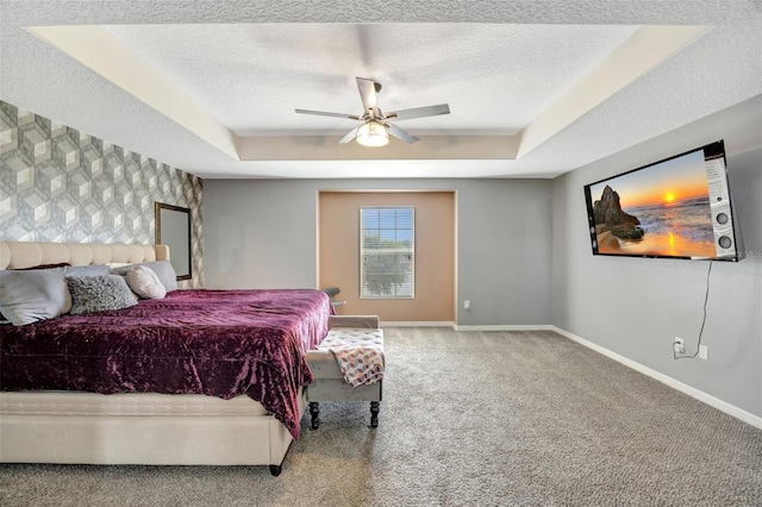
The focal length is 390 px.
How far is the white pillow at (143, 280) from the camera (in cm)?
335.0
